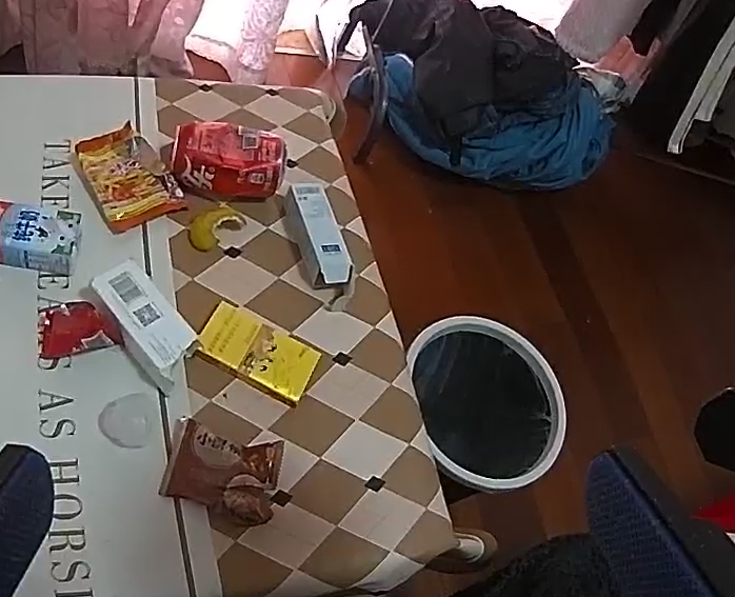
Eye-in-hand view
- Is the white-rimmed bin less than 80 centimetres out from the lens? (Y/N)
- N.
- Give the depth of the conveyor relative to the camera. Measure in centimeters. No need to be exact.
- No conveyor visible.
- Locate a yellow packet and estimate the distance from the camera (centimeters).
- (259, 352), 56 centimetres
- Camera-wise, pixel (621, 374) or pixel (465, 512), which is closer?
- Pixel (465, 512).
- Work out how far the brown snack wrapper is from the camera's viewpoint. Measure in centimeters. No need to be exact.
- 48 centimetres.
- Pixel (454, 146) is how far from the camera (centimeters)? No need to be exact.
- 139 centimetres.
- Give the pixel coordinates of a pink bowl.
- No pink bowl in this image.
